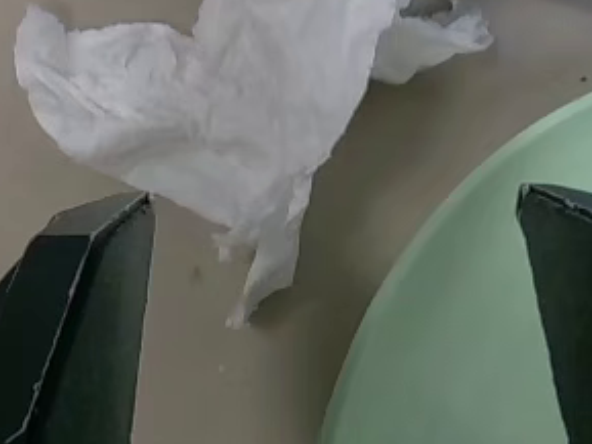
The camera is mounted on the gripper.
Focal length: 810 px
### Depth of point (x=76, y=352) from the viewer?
About 0.070 meters.

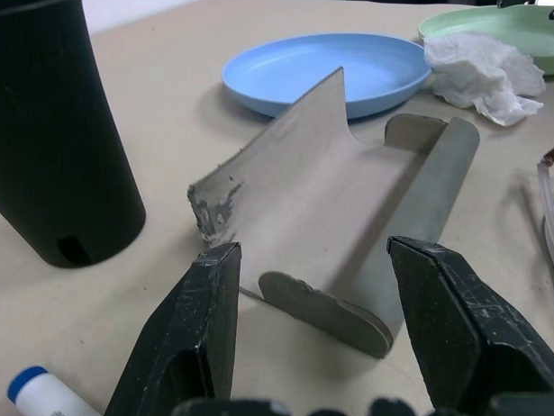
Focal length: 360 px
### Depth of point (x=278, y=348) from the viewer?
About 0.135 meters.

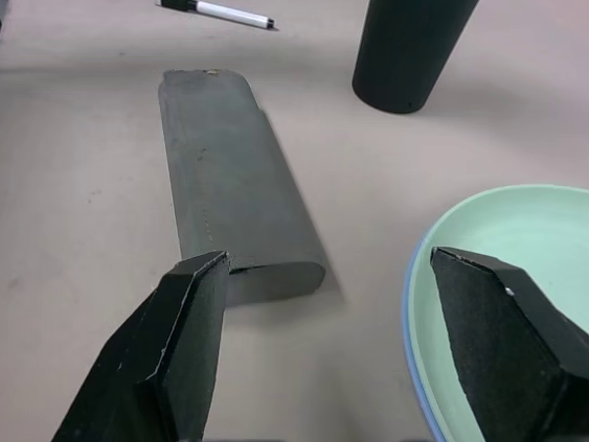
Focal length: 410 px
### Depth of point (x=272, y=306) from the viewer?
About 0.182 meters.

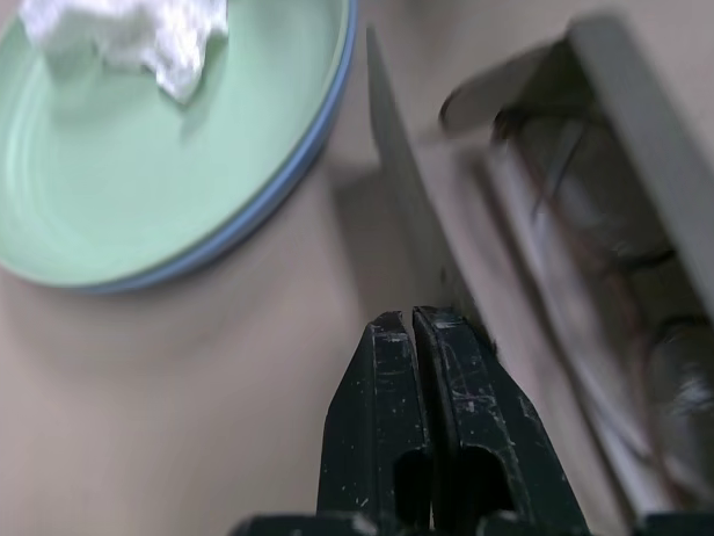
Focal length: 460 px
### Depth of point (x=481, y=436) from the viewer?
About 0.062 meters.

